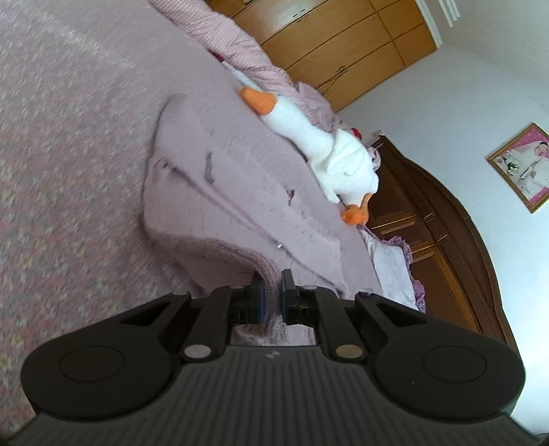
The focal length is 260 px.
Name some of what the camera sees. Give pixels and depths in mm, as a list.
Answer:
- floral bedspread [69, 154]: 176 mm
- white plush goose [323, 151]: 1014 mm
- lilac knitted cardigan [240, 192]: 407 mm

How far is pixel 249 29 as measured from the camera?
7.100ft

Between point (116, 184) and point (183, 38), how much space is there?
2.203 ft

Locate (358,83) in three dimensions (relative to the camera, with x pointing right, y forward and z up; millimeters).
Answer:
(1019, 2710, 1599)

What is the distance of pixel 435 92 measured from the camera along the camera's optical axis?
6.751 ft

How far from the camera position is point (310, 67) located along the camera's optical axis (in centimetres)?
254.5

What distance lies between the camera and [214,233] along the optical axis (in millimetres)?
307

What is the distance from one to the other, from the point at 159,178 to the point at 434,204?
1.778m

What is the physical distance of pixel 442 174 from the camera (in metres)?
1.642

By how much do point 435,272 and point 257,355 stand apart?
1.557 meters

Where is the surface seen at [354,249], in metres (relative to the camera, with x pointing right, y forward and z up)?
(0.305, 0.935, -0.130)

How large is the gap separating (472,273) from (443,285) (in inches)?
8.12

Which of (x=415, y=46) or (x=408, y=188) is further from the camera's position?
(x=415, y=46)

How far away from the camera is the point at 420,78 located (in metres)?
2.309

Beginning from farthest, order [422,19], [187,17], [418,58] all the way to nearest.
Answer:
[418,58], [422,19], [187,17]

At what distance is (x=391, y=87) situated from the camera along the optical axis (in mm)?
2556

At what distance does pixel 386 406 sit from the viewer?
3.9cm

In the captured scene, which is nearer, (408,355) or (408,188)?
(408,355)
